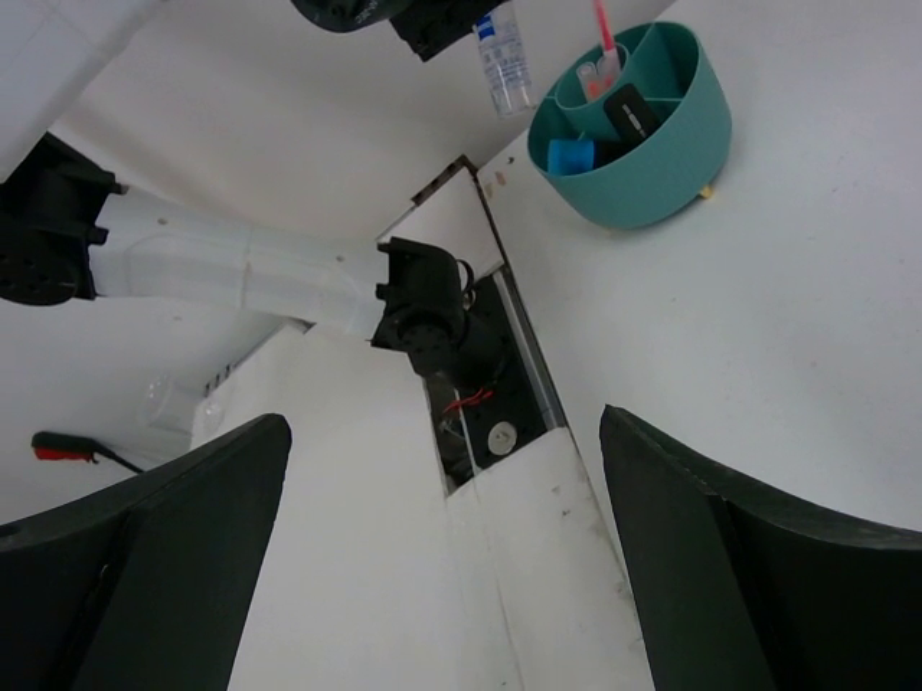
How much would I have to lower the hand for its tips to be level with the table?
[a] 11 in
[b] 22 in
a
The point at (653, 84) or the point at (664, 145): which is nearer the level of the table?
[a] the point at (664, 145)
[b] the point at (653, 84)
b
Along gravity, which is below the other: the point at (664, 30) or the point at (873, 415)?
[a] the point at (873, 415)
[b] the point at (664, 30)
a
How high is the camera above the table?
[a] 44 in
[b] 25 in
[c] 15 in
c
